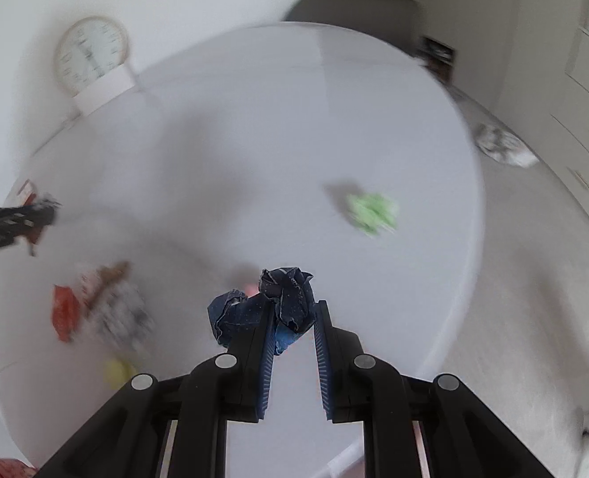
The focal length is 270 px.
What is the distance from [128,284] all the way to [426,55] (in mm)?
2351

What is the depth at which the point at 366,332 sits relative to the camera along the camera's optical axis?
21.4cm

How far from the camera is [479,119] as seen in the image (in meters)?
1.38

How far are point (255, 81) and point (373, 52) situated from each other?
259 millimetres

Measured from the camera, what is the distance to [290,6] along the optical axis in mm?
700

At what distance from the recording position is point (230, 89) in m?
0.46

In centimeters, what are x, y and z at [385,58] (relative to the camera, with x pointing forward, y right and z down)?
(44.6, 18.5, -36.5)

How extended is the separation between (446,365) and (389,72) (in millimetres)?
913

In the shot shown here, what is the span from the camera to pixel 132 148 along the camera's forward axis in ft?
1.37

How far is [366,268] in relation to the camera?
9.52 inches

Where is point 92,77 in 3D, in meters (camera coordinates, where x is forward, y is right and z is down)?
(0.554, -0.613, -0.495)

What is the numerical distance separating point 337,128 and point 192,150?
0.686 feet

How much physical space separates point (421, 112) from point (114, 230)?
0.47m

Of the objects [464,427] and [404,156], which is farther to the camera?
[404,156]

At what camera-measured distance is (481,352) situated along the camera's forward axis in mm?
775

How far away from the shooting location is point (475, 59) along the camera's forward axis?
1205 millimetres

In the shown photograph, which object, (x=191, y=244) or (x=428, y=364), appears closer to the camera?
(x=428, y=364)

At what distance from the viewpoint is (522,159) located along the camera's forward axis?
1108 mm

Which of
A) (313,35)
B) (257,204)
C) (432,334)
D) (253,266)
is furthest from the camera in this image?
(313,35)

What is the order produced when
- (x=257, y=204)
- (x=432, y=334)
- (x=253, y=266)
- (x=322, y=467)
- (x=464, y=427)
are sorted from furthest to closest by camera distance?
(x=257, y=204)
(x=253, y=266)
(x=432, y=334)
(x=322, y=467)
(x=464, y=427)

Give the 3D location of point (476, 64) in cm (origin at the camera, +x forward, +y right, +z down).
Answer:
(122.1, 119.2, -114.7)

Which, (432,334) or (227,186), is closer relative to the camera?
(432,334)

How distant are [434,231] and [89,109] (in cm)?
93.2
